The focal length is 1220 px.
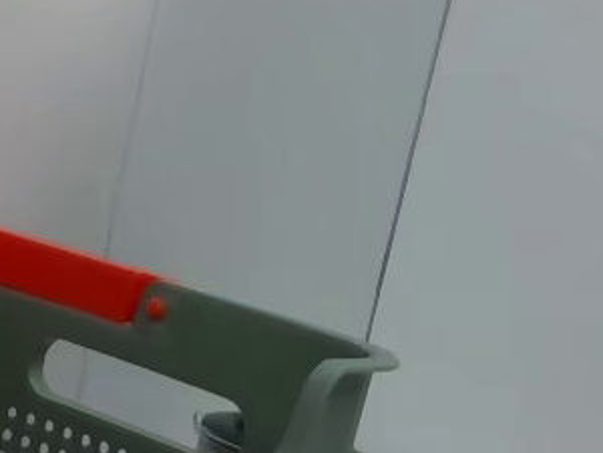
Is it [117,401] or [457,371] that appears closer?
[117,401]

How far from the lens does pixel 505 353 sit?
98.0cm

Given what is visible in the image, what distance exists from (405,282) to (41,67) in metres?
0.48

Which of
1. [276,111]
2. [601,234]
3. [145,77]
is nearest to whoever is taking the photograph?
[145,77]

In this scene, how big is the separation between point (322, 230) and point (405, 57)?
6.10 inches

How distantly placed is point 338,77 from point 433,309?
0.23 metres

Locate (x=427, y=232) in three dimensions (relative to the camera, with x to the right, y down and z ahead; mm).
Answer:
(103, 5, 1012)

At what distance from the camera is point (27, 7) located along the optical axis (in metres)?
0.59

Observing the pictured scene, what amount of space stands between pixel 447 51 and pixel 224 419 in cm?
49.5

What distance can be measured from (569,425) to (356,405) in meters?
0.60

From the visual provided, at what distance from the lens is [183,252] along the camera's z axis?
29.49 inches

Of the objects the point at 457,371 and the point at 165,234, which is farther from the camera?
the point at 457,371

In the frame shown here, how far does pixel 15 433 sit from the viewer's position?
513 millimetres

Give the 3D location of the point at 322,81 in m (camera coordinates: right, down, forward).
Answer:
(0.014, -0.098, 0.850)

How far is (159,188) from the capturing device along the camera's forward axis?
0.71 metres

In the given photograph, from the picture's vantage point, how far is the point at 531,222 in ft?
3.20

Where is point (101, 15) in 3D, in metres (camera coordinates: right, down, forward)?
(-0.103, -0.108, 0.636)

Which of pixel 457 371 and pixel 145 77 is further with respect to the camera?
pixel 457 371

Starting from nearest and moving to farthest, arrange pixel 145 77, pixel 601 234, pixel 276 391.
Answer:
pixel 276 391, pixel 145 77, pixel 601 234

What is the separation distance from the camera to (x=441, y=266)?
1.01 m

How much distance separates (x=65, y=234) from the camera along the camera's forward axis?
64.9 cm

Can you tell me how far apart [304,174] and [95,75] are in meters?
0.24

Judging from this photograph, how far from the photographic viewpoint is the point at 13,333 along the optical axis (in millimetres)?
517
